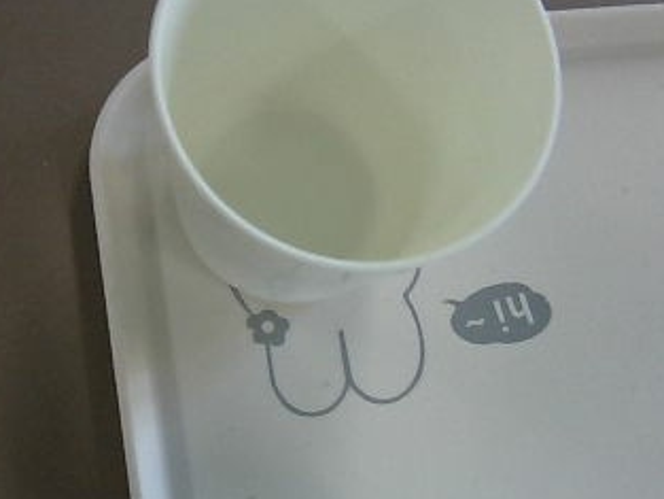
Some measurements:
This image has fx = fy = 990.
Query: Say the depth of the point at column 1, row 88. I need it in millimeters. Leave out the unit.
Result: 254
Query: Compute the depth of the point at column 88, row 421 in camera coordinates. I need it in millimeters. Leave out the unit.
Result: 239
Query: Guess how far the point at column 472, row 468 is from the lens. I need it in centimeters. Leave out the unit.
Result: 25.7
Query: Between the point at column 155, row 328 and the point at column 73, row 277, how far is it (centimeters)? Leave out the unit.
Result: 2.5
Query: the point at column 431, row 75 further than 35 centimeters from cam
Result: no
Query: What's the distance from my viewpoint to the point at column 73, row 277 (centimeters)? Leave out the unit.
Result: 24.6
